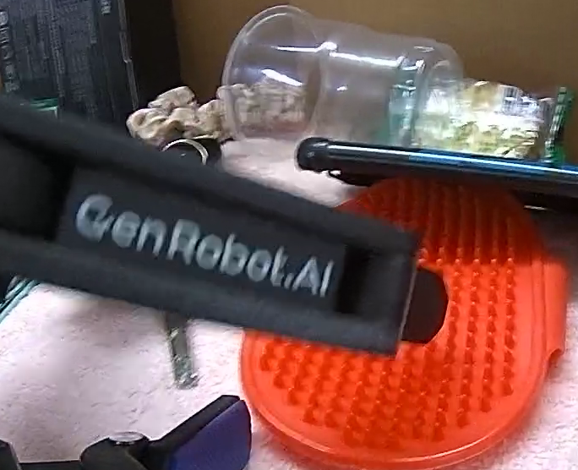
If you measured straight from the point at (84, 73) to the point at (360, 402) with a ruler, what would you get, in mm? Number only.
207
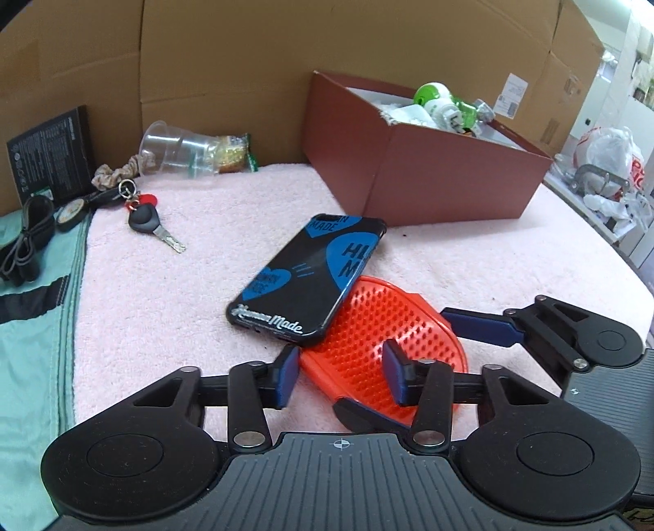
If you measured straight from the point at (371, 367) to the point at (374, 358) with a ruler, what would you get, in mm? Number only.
5
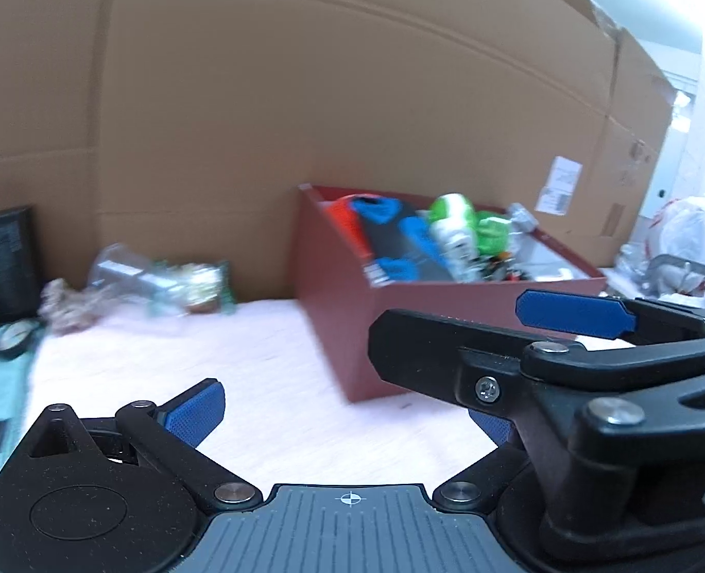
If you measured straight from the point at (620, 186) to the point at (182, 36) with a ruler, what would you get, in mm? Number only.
808
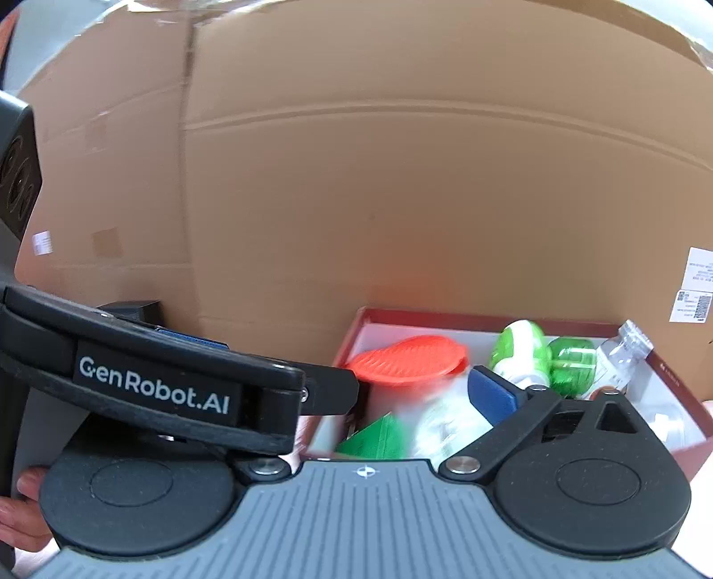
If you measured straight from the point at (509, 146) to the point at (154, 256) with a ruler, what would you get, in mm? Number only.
389
